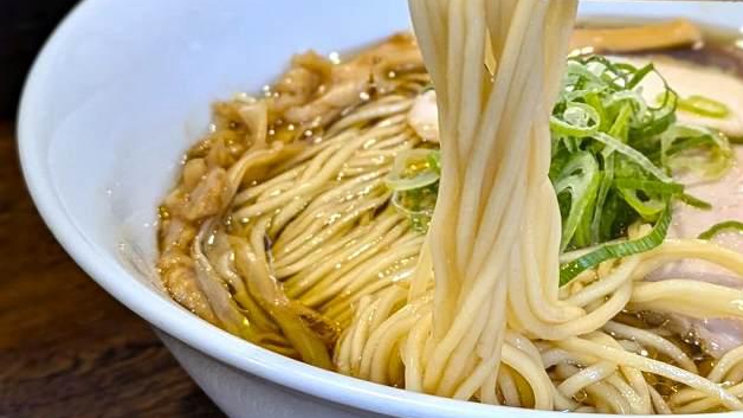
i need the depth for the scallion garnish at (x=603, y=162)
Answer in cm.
28.6 centimetres
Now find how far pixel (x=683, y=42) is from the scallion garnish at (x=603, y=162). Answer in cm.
11.1 centimetres
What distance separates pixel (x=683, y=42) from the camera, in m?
0.387 metres
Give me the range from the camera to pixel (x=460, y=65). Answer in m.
0.233 metres
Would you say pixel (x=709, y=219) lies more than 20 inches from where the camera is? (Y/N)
N
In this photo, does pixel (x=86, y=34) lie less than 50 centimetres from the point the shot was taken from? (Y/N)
Y
